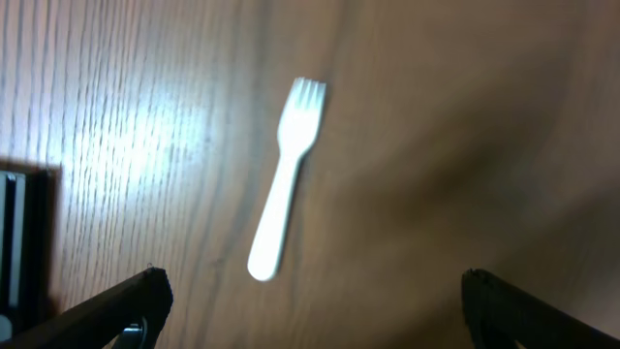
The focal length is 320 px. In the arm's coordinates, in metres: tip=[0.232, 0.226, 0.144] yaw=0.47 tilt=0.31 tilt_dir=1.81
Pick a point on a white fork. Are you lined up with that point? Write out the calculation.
White fork: at (300, 120)
Spot straight below the gripper: (296, 187)
Gap right in the image ≈ 0.003 m
Gap up in the image ≈ 0.051 m
Image right, in the arm's axes = (cos(yaw), sin(yaw)) = (cos(0.47), sin(0.47)) = (0.892, 0.453)
Image up, in the arm's axes = (-sin(yaw), cos(yaw)) = (-0.453, 0.892)
Move = gap right × image right + gap up × image up = 0.003 × (0.892, 0.453) + 0.051 × (-0.453, 0.892) = (-0.020, 0.047) m
Target = tip + move = (0.232, 0.226) + (-0.020, 0.047) = (0.212, 0.273) m
Distance to move = √((-0.020)² + 0.047²) = 0.051 m
Lined up (within 0.02 m)? 0.051 ≥ 0.02, so no
